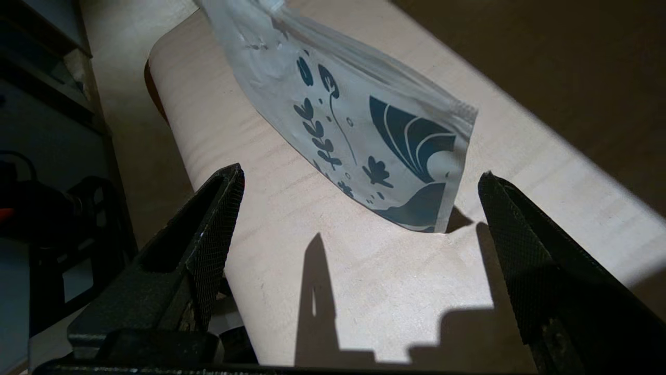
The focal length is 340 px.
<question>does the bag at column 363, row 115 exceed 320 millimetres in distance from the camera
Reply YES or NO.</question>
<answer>NO</answer>
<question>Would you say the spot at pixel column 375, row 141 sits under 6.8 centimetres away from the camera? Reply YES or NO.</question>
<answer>NO</answer>
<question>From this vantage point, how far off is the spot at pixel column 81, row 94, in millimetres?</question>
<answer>1483 millimetres</answer>
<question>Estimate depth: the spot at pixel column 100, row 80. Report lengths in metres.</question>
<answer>1.804 metres</answer>
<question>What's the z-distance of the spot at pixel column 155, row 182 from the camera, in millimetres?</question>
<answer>1388 millimetres</answer>
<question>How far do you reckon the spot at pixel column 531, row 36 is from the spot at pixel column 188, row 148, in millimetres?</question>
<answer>243 millimetres</answer>
